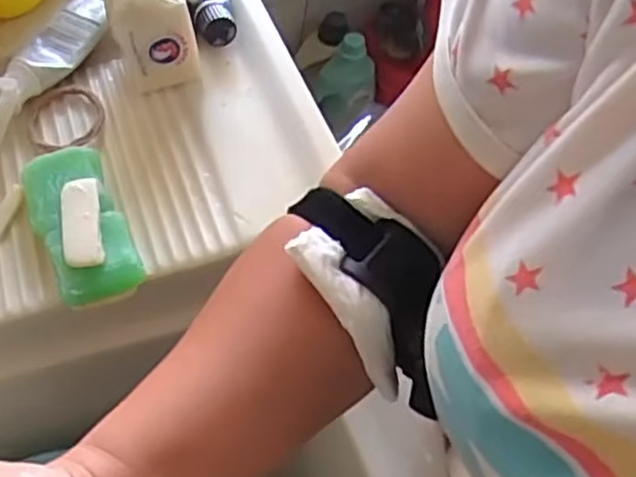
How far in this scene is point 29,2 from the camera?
19.95 inches

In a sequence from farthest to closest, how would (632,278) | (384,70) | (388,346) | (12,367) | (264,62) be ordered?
(384,70), (264,62), (12,367), (388,346), (632,278)

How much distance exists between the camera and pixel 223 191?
0.457 m

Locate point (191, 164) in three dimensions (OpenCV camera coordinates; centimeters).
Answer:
(-8.8, -5.1, 46.5)

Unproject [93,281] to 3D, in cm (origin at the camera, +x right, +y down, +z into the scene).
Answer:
(-13.1, 2.5, 38.9)

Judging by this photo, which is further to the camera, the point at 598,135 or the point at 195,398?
the point at 195,398

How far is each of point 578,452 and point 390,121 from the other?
173 millimetres

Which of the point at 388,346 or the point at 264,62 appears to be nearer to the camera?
the point at 388,346

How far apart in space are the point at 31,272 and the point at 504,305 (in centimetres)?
29.3

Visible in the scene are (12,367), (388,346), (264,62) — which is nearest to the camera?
(388,346)

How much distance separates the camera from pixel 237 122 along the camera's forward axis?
492mm

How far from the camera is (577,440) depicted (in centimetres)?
21.4

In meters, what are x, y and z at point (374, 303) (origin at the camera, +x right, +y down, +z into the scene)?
(0.023, 0.028, 0.318)

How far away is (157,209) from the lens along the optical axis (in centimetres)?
43.6

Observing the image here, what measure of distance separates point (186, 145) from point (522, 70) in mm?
278

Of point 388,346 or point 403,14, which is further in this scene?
point 403,14

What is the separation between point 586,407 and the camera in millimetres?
211

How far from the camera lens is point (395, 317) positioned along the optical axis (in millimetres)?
320

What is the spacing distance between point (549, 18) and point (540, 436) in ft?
0.429

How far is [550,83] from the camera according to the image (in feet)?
0.790

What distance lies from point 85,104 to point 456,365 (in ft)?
1.135

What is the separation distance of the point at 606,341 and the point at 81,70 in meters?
0.415

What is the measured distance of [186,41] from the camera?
46.2 centimetres
